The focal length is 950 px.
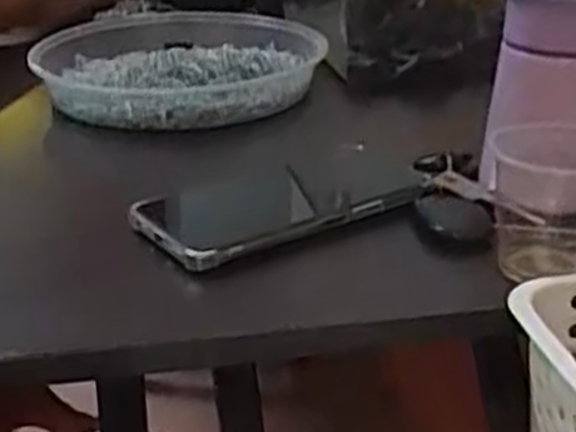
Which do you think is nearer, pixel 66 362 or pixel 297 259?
pixel 66 362

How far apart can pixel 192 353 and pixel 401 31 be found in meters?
0.518

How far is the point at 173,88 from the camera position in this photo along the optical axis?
0.692 m

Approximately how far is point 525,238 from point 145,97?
0.982ft

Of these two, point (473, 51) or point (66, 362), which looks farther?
point (473, 51)

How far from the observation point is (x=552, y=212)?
0.520 metres

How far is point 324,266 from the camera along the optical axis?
1.660 feet

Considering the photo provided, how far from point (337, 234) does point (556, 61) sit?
5.93 inches

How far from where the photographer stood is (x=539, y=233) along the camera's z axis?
516 millimetres

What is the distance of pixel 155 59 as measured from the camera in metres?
0.734

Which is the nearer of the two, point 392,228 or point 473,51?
point 392,228

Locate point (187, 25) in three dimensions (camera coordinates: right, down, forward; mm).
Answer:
(-95, -180, 893)

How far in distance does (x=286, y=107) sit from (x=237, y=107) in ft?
0.173

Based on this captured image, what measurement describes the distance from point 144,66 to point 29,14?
44.2 cm

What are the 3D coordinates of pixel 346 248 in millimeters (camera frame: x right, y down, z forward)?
(31, 17, 521)

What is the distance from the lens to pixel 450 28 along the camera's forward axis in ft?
2.859

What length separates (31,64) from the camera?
2.468 ft

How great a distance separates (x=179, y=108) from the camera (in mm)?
690

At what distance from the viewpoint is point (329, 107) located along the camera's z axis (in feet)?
2.539

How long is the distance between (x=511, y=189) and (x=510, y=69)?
2.93 inches

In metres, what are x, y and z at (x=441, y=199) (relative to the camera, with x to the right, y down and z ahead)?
(0.086, -0.009, 0.556)

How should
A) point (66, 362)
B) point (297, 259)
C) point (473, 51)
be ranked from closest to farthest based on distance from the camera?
point (66, 362) → point (297, 259) → point (473, 51)

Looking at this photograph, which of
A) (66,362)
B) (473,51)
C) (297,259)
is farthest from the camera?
(473,51)
